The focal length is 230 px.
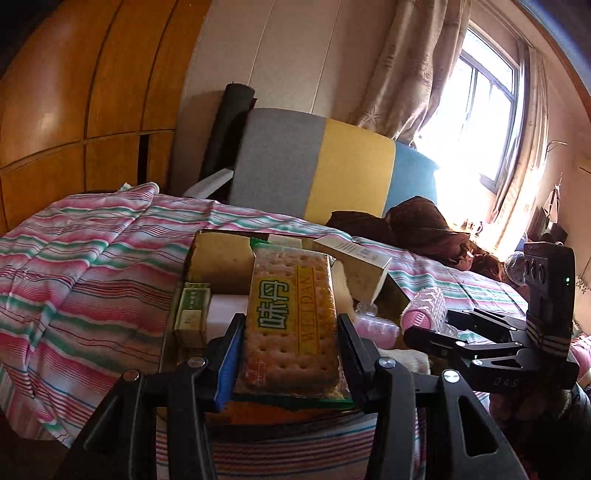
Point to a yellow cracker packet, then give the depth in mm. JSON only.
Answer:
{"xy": [292, 314], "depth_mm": 110}

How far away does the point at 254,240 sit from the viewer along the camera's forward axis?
298 mm

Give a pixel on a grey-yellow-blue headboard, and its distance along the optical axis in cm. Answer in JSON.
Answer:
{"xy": [318, 177], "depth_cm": 100.7}

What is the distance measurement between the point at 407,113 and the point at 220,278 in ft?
4.139

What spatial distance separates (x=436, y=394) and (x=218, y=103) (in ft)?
4.819

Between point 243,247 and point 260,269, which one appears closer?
point 260,269

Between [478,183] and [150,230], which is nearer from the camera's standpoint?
[150,230]

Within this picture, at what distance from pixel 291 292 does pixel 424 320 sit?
0.382ft

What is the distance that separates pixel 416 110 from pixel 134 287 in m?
1.381

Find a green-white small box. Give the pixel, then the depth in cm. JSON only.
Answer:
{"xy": [192, 310], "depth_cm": 20.0}

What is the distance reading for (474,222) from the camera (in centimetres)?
120.8

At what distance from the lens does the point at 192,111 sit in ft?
3.522

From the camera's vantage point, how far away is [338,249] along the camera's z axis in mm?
272

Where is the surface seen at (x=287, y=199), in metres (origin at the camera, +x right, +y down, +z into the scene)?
(-0.015, -0.273, 1.041)

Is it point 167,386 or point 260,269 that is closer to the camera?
point 167,386

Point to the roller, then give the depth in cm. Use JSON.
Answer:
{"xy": [425, 310], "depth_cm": 15.7}

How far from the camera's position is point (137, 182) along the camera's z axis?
35.62 inches

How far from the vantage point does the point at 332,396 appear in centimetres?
9.3

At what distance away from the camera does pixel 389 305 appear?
0.940ft

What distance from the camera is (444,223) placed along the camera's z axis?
581 mm

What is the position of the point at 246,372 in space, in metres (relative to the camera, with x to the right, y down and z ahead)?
(-0.019, 0.051, 0.091)
